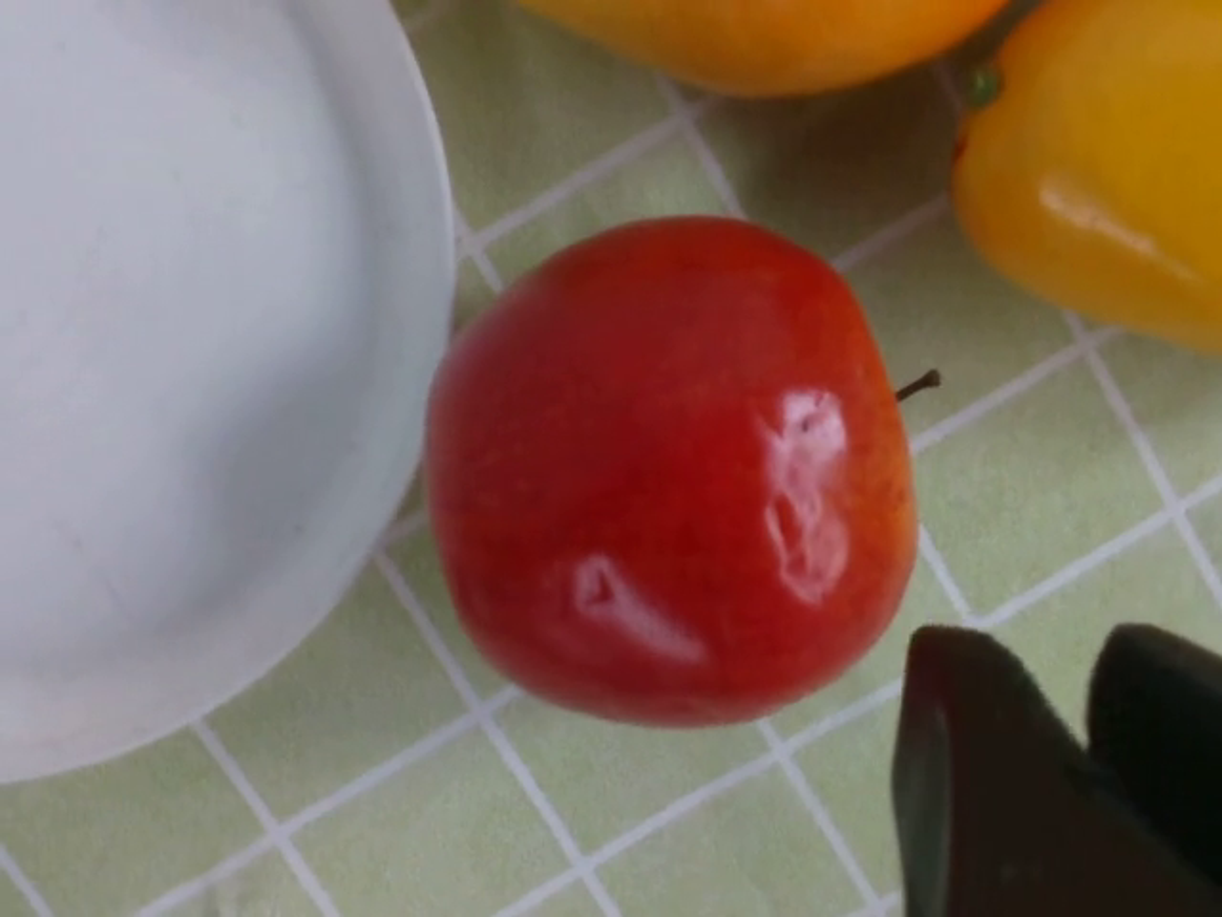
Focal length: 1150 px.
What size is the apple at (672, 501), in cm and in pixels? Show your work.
Real size ~ 7.3 cm
Edge pixels: (609, 230), (725, 723)
Apparent size = sqrt((725 - 609)**2 + (723 - 230)**2) = 506 px
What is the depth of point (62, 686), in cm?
22.1
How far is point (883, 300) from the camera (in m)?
0.228
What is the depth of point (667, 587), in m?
0.152
